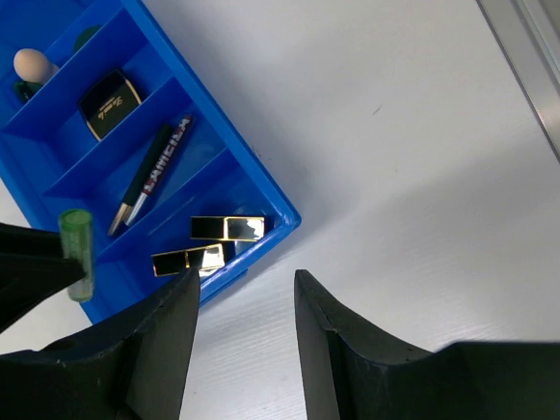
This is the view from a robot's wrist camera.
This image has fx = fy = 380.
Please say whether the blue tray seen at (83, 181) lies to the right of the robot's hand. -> No.
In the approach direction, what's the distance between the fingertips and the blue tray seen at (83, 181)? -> Approximately 20.0 cm.
